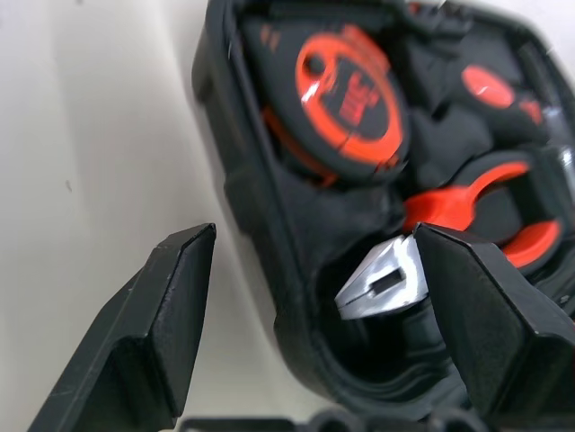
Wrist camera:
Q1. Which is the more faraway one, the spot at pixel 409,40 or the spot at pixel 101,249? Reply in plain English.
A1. The spot at pixel 409,40 sits farther back.

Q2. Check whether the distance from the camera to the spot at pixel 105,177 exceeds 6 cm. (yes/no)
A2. yes

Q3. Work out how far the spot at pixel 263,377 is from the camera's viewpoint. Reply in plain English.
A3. The depth is 10.5 cm.

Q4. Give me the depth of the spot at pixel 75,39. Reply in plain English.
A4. The camera is 11.5 cm from the spot at pixel 75,39.

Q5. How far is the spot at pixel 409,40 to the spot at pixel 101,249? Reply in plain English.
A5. Close to 14.3 cm.

